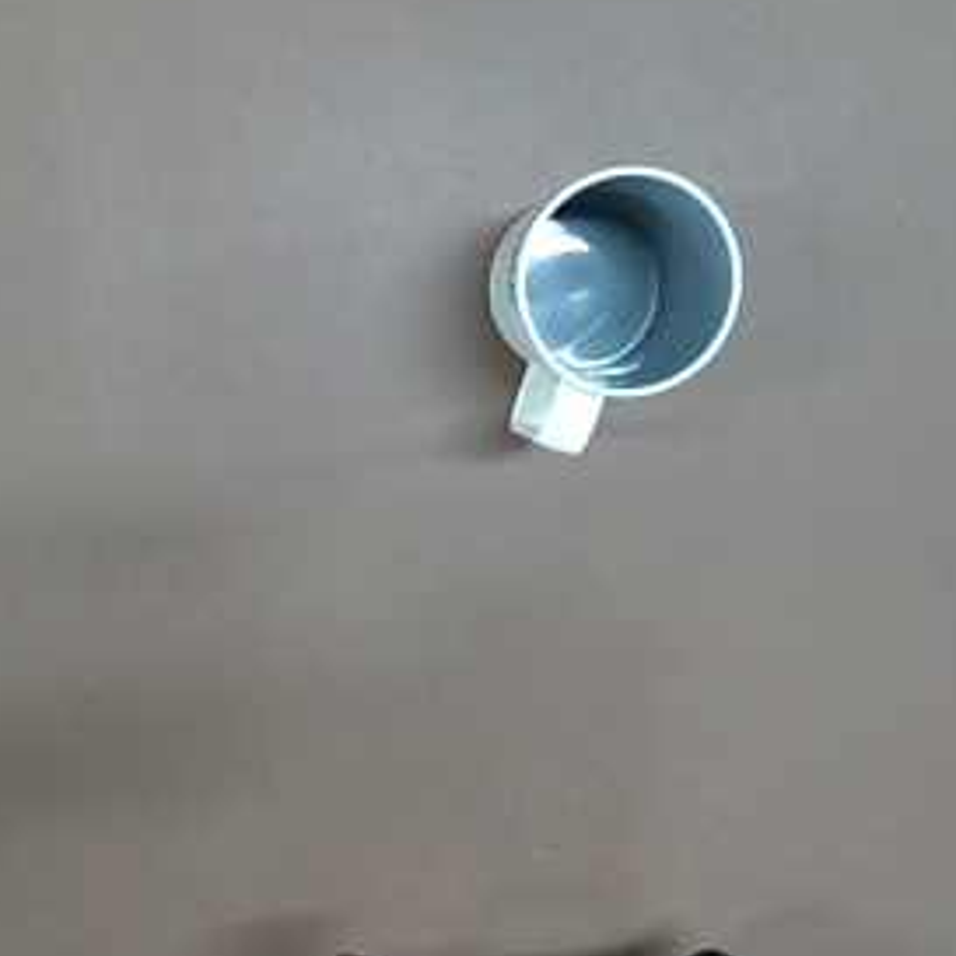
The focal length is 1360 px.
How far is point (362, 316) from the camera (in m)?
0.582
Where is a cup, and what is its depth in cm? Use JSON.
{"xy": [618, 281], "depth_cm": 58.2}
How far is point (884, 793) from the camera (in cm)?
62.6
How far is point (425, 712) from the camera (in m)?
0.608
